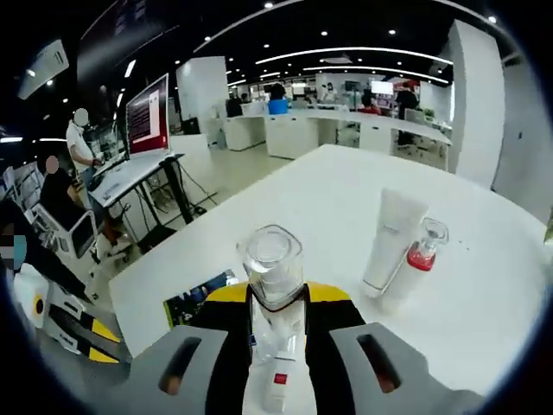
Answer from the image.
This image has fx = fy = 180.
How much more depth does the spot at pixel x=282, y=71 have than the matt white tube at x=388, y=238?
460 cm, approximately.

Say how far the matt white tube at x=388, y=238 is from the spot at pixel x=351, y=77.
I get 599 cm.

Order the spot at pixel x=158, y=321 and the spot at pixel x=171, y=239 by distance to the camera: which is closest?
The spot at pixel x=158, y=321 is closer.

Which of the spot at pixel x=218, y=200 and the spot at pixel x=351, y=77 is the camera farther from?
The spot at pixel x=351, y=77 lies farther out.

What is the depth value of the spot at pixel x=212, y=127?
It's roughly 406 cm from the lens.

